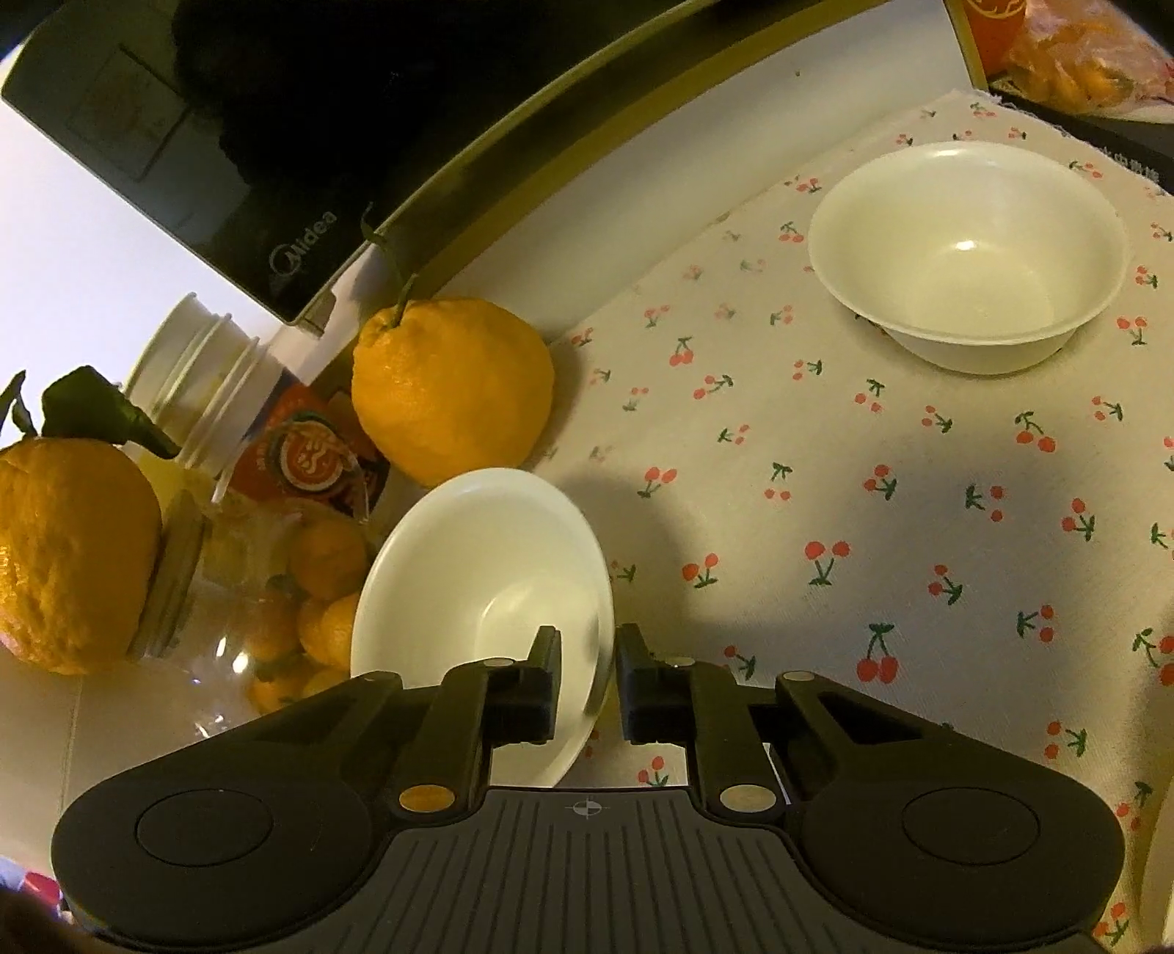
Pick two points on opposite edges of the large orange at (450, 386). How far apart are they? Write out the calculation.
Actual size ≈ 9.4 cm
Endpoints: (354, 410), (552, 362)
Apparent size = √((552 - 354)² + (410 - 362)²) = 204 px
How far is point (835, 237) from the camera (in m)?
0.16
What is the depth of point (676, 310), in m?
0.26
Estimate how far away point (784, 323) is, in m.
0.21
